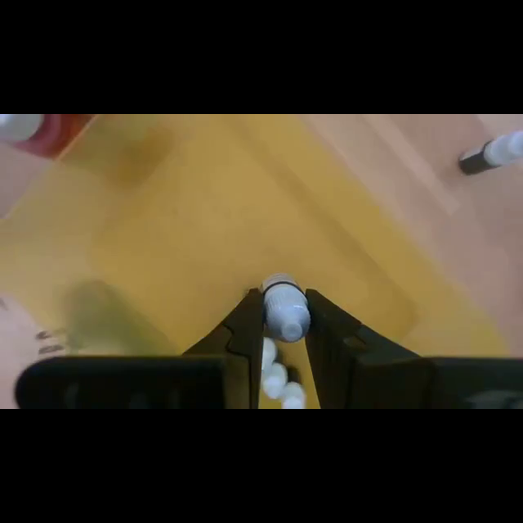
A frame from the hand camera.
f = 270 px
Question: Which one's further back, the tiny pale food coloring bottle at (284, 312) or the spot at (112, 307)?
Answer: The spot at (112, 307)

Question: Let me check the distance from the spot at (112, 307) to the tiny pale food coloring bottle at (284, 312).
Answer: 7.2 inches

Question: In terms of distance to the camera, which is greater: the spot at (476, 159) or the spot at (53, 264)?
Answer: The spot at (53, 264)

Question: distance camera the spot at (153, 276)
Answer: 8.3 inches

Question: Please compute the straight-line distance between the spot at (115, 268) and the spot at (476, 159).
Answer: 11.1 inches

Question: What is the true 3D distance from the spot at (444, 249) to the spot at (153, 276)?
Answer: 9.0 inches

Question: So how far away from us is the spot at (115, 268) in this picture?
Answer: 8.4 inches

